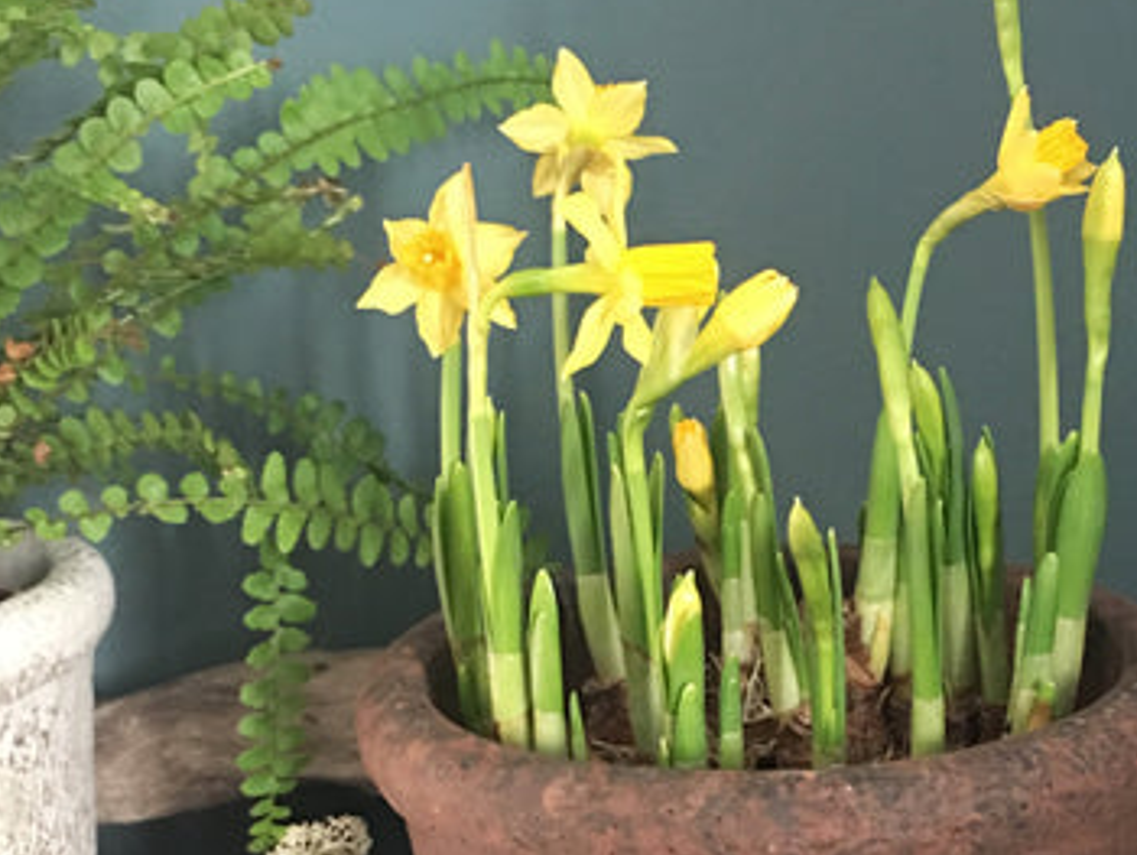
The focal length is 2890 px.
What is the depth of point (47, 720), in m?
0.769
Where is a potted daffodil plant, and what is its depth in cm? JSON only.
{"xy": [778, 781], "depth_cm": 61.7}
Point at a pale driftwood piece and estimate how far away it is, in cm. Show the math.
Location: (206, 739)
Edges: (95, 768), (355, 697)
Size in pixels = √((355 - 95)² + (768 - 697)²) = 270 px
True size ≈ 8.2 cm
Distance from the camera = focal length · true size / size in pixels = 2890 · 8.2 / 270 = 87.8 cm
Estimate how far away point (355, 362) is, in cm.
88.0
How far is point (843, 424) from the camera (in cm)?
87.7
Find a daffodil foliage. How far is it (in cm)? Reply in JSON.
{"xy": [726, 450], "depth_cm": 70.8}
